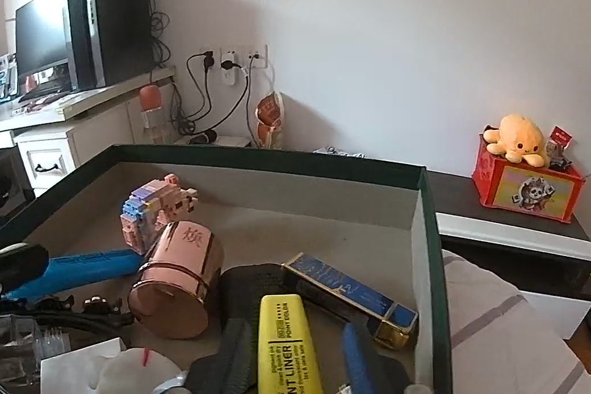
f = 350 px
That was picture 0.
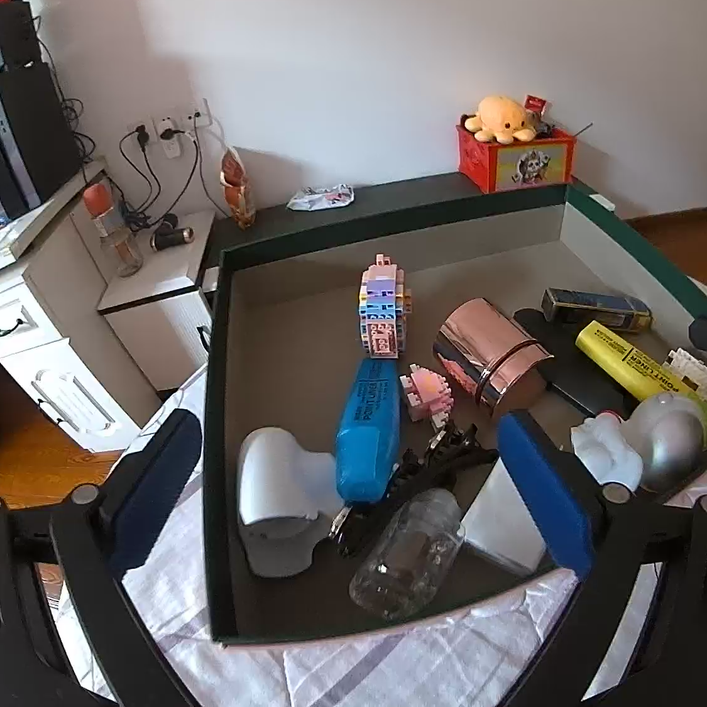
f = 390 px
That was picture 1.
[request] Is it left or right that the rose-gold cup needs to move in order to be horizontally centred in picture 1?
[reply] left
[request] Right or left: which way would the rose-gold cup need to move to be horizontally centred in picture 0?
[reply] right
